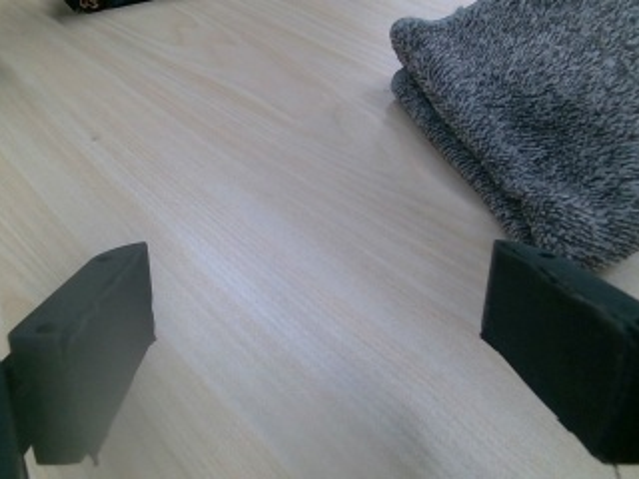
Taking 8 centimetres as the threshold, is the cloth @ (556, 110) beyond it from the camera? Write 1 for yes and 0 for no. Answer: 1
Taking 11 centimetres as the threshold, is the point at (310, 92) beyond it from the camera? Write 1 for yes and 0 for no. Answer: 1
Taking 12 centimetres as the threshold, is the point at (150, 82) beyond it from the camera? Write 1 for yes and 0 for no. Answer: 1
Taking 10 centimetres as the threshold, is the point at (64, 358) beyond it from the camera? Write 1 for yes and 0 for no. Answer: 0
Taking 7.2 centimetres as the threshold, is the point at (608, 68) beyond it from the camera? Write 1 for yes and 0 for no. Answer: 1
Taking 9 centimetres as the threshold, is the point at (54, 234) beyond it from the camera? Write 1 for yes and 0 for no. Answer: 1
